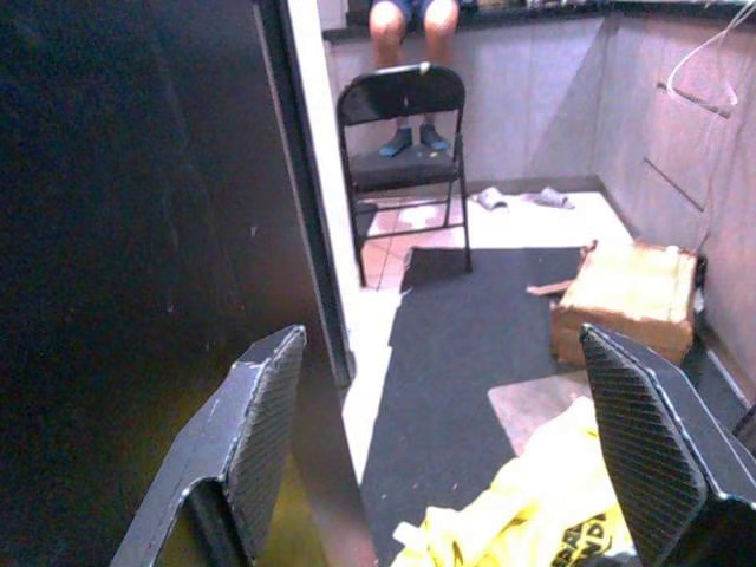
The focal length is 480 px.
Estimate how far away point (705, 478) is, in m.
0.066
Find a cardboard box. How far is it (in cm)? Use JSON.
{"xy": [633, 289], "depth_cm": 106.3}
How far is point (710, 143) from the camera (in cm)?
109.6
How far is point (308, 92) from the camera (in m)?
0.972
